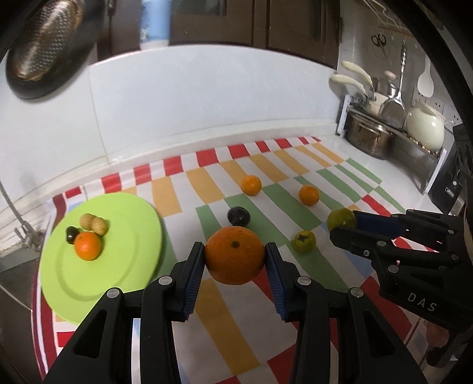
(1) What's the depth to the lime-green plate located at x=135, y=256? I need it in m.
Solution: 0.191
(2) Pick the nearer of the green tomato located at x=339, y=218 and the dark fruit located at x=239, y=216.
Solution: green tomato
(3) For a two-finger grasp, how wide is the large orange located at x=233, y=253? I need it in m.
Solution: 0.038
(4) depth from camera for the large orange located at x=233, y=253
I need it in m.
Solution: 0.102
